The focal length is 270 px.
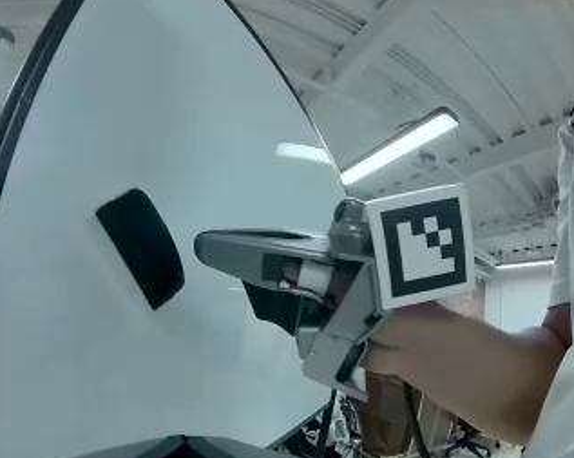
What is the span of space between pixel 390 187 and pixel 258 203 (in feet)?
12.342

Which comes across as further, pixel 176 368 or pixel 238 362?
pixel 238 362

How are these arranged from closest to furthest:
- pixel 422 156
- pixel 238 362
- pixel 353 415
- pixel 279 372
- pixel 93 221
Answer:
pixel 93 221 < pixel 238 362 < pixel 279 372 < pixel 353 415 < pixel 422 156

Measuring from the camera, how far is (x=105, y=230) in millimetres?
230

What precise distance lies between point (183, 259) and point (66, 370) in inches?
8.16

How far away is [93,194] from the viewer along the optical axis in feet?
0.757

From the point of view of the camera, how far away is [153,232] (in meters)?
0.264

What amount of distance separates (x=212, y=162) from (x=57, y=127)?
0.253 m

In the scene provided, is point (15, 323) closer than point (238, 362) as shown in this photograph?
Yes

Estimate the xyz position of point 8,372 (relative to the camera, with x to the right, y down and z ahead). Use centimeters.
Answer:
(-21.6, 10.3, 11.9)

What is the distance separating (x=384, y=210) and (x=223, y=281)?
0.314 meters

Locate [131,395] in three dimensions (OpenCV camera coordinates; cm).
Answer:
(-16.6, 18.4, 23.1)

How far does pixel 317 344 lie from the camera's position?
0.202 meters

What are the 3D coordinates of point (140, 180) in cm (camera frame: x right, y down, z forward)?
(-16.3, -6.5, 29.3)

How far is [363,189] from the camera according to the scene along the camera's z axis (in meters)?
4.152

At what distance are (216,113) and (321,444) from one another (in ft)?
4.444

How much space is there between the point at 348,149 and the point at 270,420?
3.037m

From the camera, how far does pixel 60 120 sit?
0.205 metres

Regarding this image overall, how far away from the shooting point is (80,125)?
0.741ft

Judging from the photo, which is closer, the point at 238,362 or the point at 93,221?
the point at 93,221

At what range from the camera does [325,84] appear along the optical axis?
2429mm

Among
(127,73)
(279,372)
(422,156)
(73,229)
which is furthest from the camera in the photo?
(422,156)

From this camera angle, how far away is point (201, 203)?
1.308 feet
